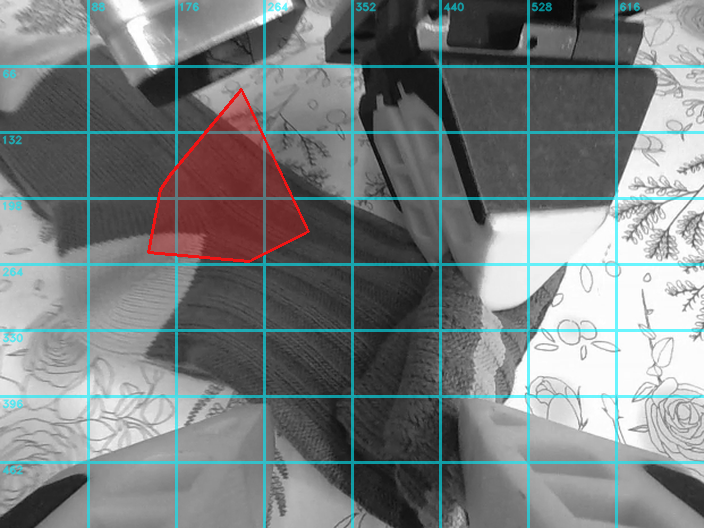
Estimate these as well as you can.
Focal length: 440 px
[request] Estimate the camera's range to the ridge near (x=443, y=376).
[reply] Roughly 0.102 metres
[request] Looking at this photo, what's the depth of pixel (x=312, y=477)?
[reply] Roughly 0.127 metres
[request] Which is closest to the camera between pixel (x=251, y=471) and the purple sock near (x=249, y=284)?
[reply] Pixel (x=251, y=471)
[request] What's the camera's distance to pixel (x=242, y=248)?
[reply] Roughly 0.157 metres
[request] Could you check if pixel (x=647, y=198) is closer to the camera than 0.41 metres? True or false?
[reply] True
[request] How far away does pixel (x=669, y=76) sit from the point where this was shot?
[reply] Roughly 0.209 metres
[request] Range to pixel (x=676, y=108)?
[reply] Roughly 0.198 metres
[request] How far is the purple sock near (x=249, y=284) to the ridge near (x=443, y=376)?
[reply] Roughly 0.072 metres
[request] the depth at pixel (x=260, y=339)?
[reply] Roughly 0.132 metres
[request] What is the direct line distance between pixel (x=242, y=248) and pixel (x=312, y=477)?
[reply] Roughly 0.078 metres
